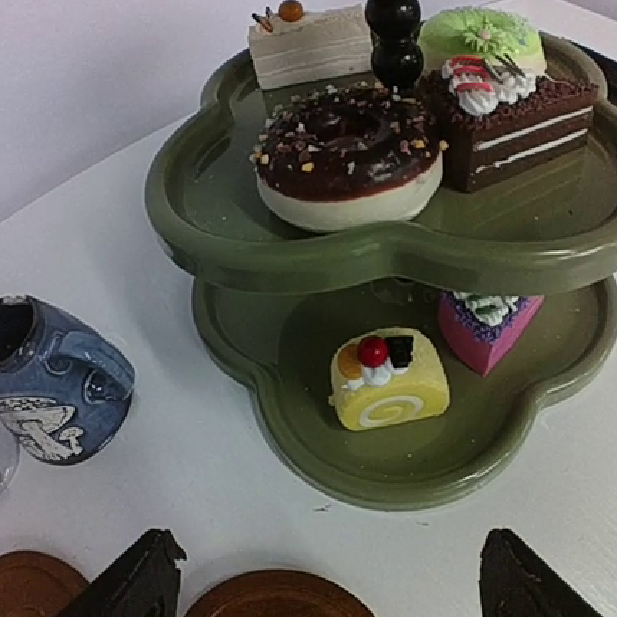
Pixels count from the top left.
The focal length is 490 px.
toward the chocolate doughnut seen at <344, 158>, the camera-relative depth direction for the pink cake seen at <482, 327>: closer
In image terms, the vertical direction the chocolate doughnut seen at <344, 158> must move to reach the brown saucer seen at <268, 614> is down.
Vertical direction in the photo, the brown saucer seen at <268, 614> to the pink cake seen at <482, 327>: up.
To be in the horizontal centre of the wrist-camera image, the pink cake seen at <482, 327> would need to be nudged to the left.
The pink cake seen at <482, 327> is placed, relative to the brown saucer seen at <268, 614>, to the right in this shot.
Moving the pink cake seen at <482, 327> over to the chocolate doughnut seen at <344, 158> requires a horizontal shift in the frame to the left.
